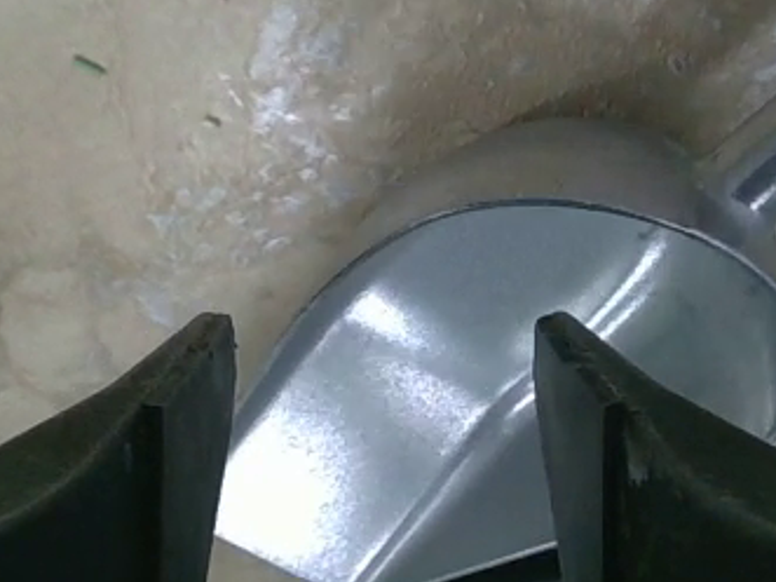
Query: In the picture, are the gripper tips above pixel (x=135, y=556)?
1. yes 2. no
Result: 1
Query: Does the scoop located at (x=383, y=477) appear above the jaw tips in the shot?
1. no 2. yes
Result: 1
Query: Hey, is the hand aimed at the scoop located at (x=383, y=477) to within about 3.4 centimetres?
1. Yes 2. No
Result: 2
